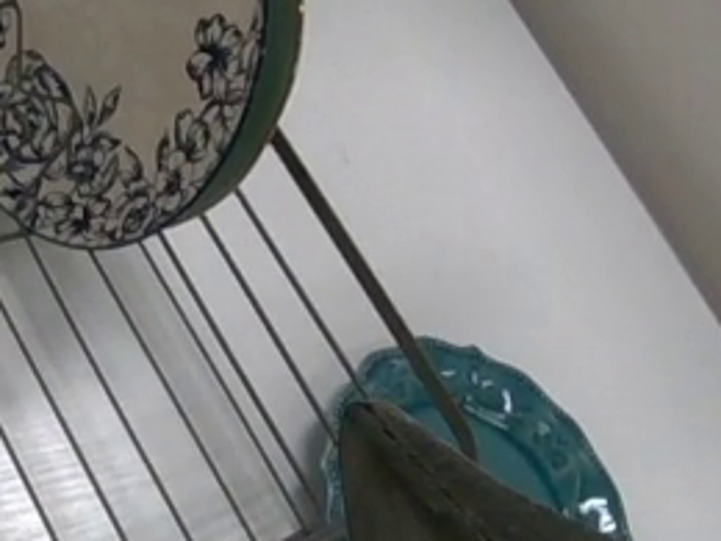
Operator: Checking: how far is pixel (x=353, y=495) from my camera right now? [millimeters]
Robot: About 145 millimeters
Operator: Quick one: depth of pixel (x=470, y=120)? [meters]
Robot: About 0.821 meters
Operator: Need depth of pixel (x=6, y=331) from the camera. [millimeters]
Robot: About 505 millimeters
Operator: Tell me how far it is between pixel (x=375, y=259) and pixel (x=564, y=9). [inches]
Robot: About 15.8 inches
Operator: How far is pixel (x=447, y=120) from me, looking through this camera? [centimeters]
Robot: About 80.5 centimeters
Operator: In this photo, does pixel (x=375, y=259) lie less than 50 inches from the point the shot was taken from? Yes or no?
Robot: Yes
